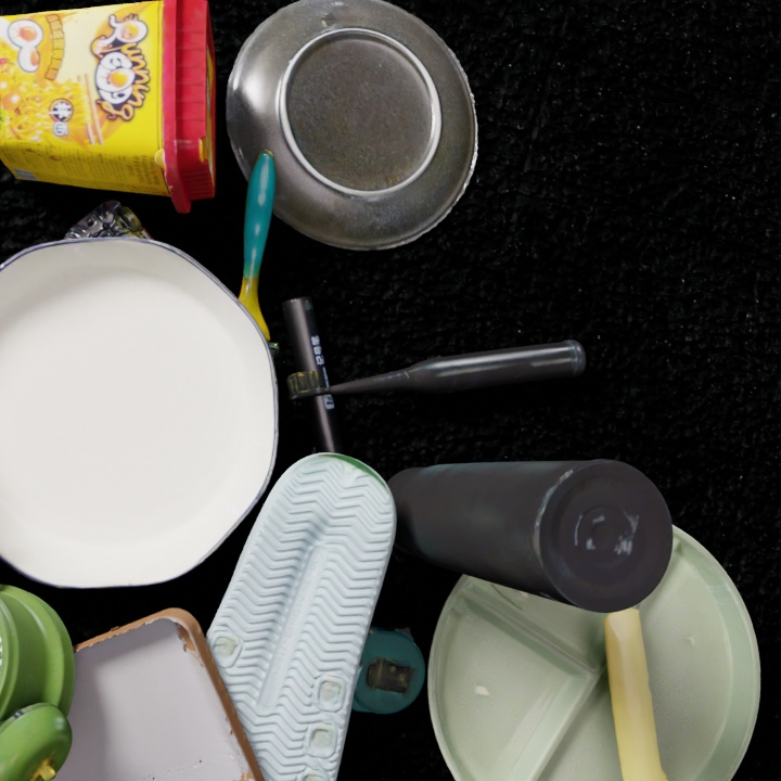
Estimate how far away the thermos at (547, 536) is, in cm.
55.8
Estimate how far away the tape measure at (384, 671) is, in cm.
64.6
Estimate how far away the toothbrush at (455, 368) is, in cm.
66.0
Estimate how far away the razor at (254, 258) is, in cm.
64.1
